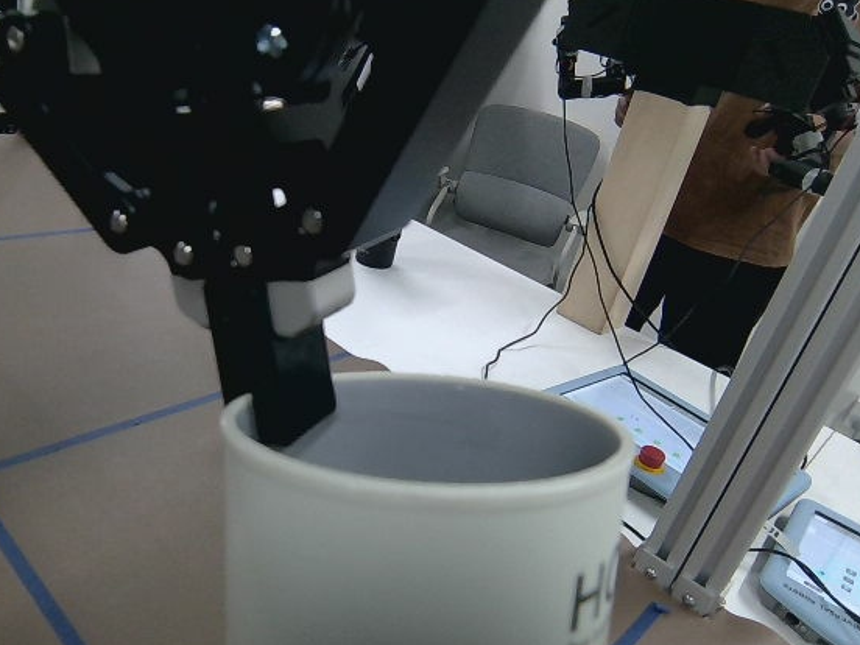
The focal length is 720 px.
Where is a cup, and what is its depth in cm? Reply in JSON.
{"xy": [421, 550], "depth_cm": 13.5}
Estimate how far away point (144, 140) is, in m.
0.175
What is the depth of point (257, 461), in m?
0.147
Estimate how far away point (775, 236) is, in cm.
142.6
